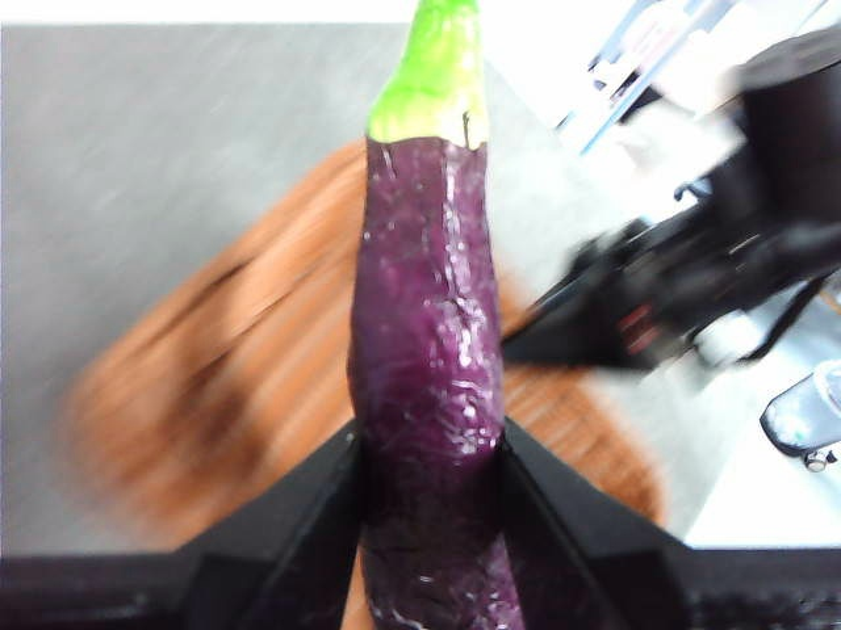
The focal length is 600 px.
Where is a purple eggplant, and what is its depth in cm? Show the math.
Position in the image: (426, 356)
Endpoints: (351, 324), (496, 313)
Size in pixels = √((496 − 351)² + (324 − 313)²) = 145 px
Real size ≈ 2.8 cm
Depth = focal length × real size / size in pixels = 600 × 2.8 / 145 = 11.6 cm
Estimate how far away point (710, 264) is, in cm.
28.0
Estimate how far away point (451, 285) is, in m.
0.107
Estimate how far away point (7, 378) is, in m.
0.401
